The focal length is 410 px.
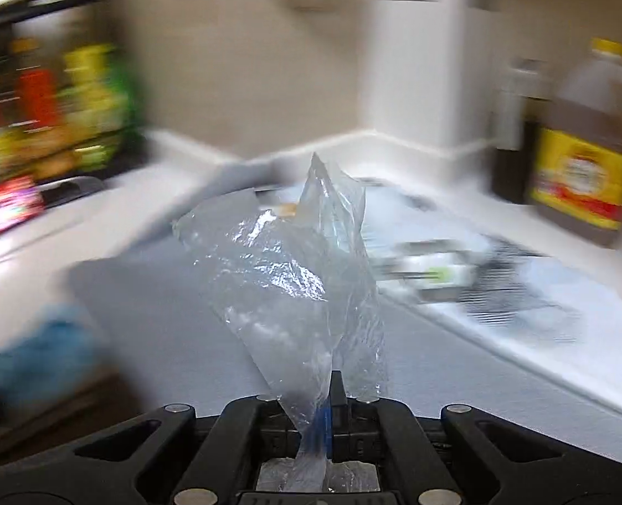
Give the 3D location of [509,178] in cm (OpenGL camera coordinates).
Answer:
(27.1, 10.5, -51.8)

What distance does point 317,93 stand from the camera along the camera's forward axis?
532 mm

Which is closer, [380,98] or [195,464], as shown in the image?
[195,464]

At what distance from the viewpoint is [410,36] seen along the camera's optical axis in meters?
0.494

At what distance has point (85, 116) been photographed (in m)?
0.587

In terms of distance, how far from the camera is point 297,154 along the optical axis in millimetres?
542

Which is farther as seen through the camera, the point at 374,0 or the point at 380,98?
the point at 380,98

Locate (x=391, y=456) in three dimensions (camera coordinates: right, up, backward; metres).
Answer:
(0.015, -0.037, -0.068)

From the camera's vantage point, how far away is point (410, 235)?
0.437m

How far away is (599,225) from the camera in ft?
1.397

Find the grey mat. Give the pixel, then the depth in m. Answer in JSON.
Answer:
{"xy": [434, 355], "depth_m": 0.295}

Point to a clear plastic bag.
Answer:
(290, 272)

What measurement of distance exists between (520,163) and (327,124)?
0.273m

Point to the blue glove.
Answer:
[52,350]

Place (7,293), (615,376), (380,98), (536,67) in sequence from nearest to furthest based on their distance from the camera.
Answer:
(615,376) → (7,293) → (536,67) → (380,98)

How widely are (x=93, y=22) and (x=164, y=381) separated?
0.760 metres

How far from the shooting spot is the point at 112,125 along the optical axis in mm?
623

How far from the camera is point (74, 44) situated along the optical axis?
0.659 metres

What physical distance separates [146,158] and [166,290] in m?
0.415

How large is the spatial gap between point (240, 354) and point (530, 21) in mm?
587
